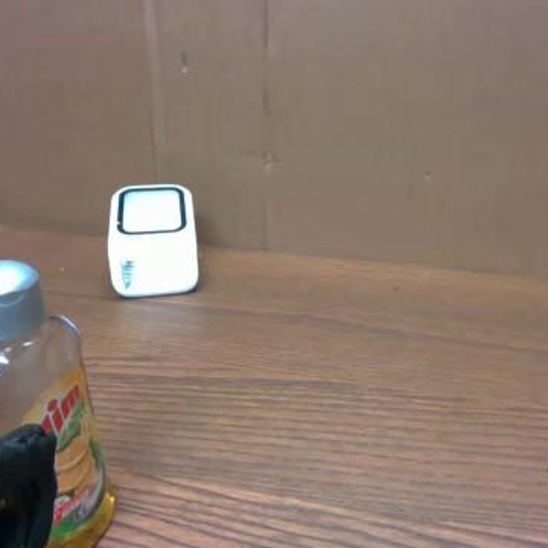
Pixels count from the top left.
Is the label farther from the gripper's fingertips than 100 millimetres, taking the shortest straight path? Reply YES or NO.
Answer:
YES
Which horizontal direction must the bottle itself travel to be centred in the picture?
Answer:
right
